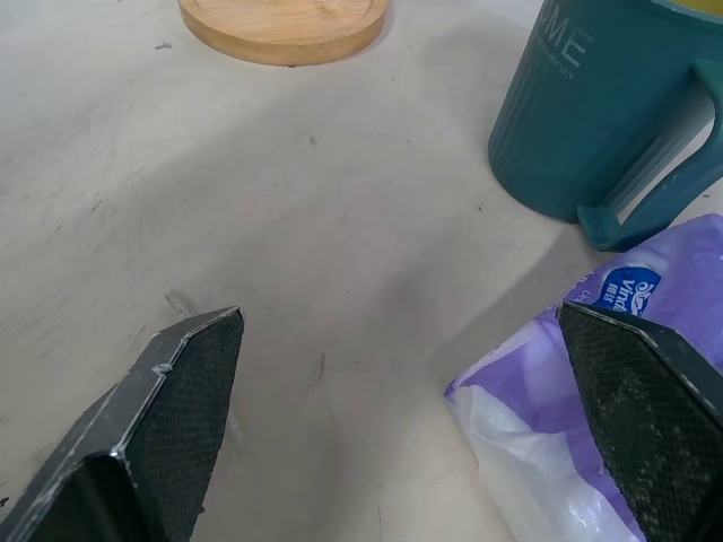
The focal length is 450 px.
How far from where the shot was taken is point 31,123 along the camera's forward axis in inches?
7.42

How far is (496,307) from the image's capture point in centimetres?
16.0

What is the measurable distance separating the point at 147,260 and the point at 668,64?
0.179 metres

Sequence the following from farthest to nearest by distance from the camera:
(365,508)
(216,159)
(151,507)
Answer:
(216,159) → (365,508) → (151,507)

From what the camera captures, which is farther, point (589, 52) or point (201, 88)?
point (201, 88)

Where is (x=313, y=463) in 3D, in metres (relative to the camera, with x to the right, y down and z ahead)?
(-0.012, 0.053, 0.122)

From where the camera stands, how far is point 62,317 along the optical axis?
14.2 cm

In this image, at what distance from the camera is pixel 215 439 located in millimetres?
81

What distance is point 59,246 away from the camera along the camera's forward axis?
0.156 meters

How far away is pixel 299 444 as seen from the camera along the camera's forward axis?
0.125 meters

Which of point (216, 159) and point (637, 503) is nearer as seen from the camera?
point (637, 503)

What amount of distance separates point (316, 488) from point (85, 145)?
6.51 inches

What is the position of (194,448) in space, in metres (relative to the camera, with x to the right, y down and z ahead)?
(-0.026, 0.029, 0.072)

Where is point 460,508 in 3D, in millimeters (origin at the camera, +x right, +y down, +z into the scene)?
(28, 63, 117)

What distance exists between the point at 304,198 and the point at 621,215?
133 mm

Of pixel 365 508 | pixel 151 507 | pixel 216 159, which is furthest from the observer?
pixel 216 159

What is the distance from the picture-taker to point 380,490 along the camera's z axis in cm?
12.0

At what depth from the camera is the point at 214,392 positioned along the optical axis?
82 millimetres

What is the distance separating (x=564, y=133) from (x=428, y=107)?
7.5 centimetres

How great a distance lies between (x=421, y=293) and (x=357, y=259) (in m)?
0.027

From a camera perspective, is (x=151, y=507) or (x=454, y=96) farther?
(x=454, y=96)

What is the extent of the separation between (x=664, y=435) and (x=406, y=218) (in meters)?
0.126

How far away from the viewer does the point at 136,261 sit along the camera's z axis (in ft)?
0.513
